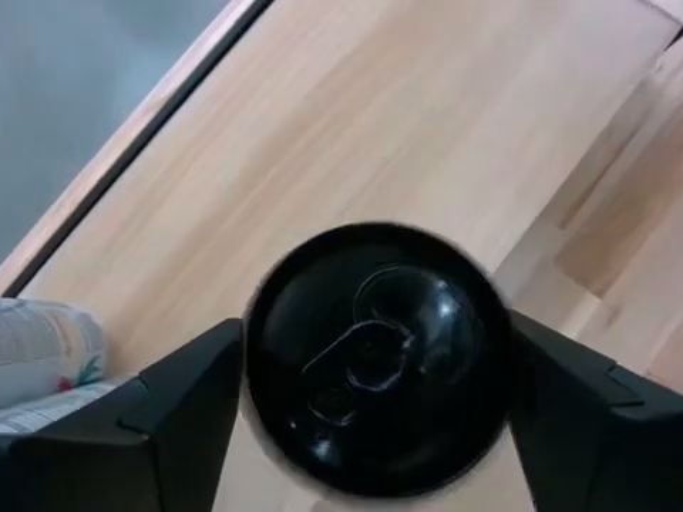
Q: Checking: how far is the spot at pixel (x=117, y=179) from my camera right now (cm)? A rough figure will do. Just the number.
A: 25
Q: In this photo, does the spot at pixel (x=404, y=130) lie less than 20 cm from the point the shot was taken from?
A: No
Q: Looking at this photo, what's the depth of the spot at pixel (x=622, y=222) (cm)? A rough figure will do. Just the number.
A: 31
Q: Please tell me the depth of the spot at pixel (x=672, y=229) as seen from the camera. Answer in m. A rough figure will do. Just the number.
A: 0.31
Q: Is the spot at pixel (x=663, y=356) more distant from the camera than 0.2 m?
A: Yes
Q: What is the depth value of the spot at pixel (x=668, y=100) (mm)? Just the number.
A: 318
